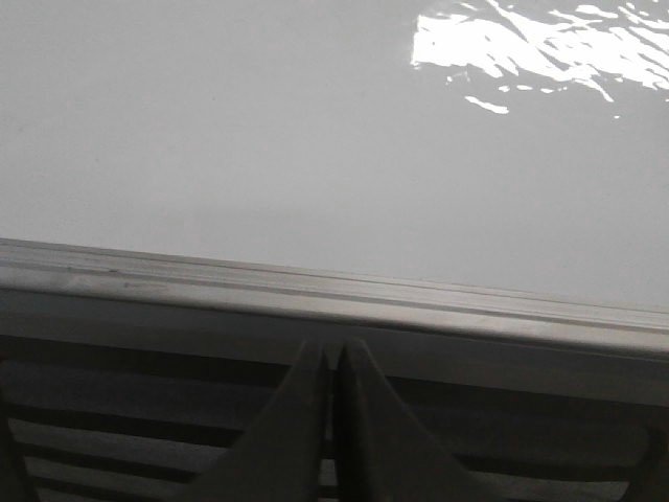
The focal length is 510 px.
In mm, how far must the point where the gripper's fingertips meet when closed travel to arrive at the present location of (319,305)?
87

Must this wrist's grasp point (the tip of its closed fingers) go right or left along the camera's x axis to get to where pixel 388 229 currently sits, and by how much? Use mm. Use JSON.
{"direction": "right", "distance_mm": 22}

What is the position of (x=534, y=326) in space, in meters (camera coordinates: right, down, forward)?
(0.078, 0.038, 0.202)

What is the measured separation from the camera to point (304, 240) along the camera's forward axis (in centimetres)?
20.9

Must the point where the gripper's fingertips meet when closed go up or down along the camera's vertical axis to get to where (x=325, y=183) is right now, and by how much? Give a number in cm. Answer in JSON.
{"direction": "up", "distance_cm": 5.2}

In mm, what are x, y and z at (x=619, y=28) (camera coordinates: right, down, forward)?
(118, -83, 216)

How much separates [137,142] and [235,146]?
0.133 ft

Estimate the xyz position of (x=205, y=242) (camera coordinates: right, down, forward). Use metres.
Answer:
(-0.053, 0.005, 0.210)

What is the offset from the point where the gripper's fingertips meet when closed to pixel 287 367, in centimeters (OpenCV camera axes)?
(-1.9, 2.5, 10.0)

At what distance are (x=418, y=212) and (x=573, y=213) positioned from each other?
6.2cm

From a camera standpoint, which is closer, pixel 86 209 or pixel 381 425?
pixel 381 425

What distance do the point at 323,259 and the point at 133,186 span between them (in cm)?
8.4

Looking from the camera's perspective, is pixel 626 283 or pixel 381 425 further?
pixel 626 283

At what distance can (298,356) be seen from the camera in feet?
0.335

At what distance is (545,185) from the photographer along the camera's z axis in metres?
0.209

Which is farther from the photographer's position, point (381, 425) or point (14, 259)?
point (14, 259)

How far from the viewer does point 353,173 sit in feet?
0.694

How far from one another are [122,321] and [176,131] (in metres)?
0.080

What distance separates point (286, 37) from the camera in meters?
0.218

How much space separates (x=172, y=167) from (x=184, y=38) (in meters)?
0.055

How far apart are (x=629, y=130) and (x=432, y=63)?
0.277ft

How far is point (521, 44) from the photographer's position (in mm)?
216

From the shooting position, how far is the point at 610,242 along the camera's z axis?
207mm

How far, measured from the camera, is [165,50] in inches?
8.58

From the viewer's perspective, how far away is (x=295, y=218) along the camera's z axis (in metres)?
0.210
